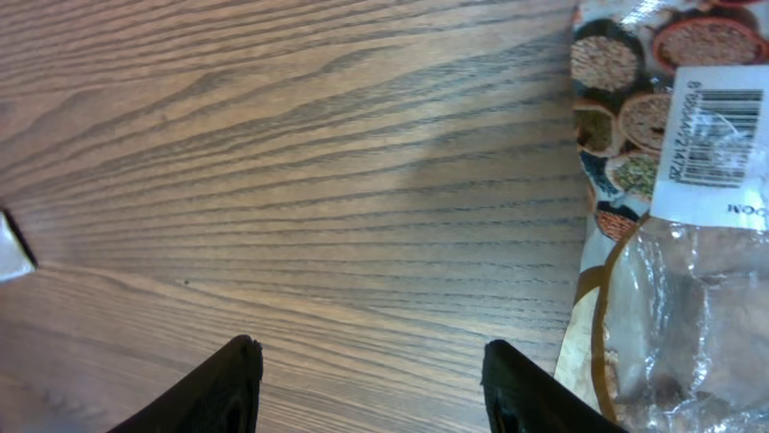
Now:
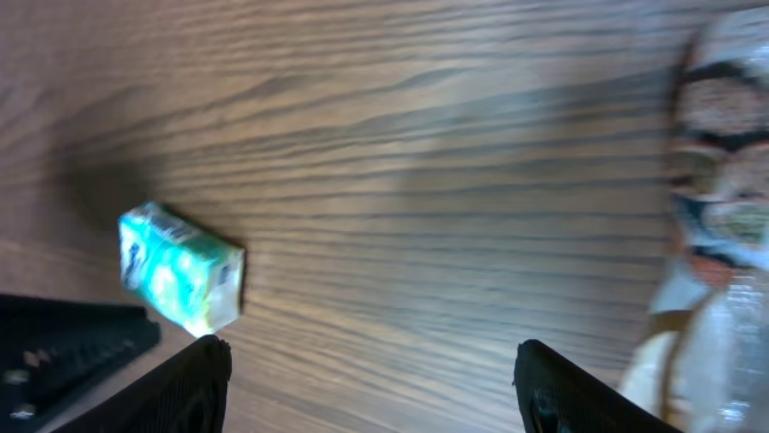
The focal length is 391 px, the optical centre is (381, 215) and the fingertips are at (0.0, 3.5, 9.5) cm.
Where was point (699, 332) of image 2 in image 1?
[618, 285]
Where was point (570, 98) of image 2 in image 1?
[477, 68]
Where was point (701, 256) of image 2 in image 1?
[609, 211]
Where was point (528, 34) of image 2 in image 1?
[431, 8]
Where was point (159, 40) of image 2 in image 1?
[96, 44]
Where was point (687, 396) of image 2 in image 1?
[616, 348]
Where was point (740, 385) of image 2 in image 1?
[655, 331]
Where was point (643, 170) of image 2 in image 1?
[553, 133]
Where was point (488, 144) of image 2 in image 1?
[409, 121]
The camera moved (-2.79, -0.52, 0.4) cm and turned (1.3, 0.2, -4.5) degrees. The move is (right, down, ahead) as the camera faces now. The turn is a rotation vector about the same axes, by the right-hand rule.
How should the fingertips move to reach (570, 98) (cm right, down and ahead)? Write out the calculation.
Same point in image 1: (477, 68)
Lens distortion: small
Corrected for the turn = (477, 68) rotated by (-1.3, -0.2, 4.5) degrees = (486, 86)
Shift in x = 486 - 570 = -84 px
Pixels from centre = 486 - 381 = 105 px
Depth = (focal length * move right - pixels from centre * move ahead) / shift = (391 * (-2.79) - 105 * 0.4) / (-84) = (-1090.89 - 42) / (-84) = -1132.89 / (-84) = 13.5 cm
Right of the camera = (x - centre x) * depth / focal length = (570 - 381) * 13.5 / 391 = 6.5 cm
Down from the camera = (y - centre y) * depth / focal length = (98 - 215) * 13.5 / 391 = -4.0 cm
From the fingertips = (right, down, depth) - fingertips = (6.5, -4.0, 13.5) - (0.0, 3.5, 9.5) = (6.5, -7.5, 4.0) cm
Between the fingers? no
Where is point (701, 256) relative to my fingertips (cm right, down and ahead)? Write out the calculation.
Same point in image 1: (609, 211)
Lens distortion: small
Corrected for the turn = (609, 211) rotated by (-1.3, -0.2, 4.5) degrees = (607, 238)
Shift in x = 607 - 701 = -94 px
Pixels from centre = 607 - 381 = 226 px
Depth = (focal length * move right - pixels from centre * move ahead) / shift = (391 * (-2.79) - 226 * 0.4) / (-94) = (-1090.89 - 90.4) / (-94) = -1181.29 / (-94) = 12.6 cm
Right of the camera ~ 10.5 cm
Down from the camera ~ 1.4 cm
From the fingertips = (right, down, depth) - fingertips = (10.5, 1.4, 12.6) - (0.0, 3.5, 9.5) = (10.5, -2.1, 3.1) cm
Between the fingers? no
